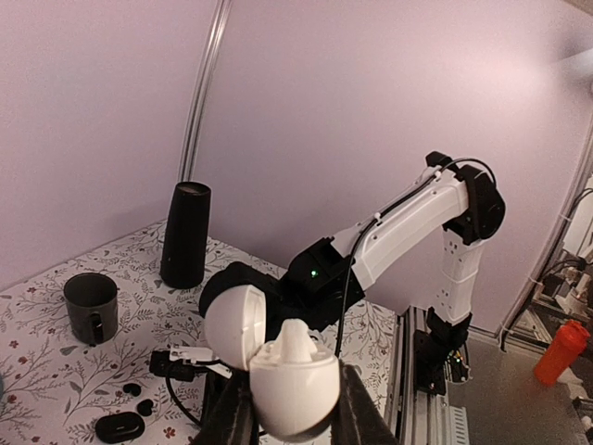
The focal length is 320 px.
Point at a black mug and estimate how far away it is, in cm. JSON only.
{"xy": [89, 292], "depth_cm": 44.6}
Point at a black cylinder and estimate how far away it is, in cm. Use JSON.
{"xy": [186, 234], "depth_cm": 58.6}
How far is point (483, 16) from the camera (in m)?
0.552
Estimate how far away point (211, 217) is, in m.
0.928
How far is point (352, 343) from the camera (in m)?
0.607
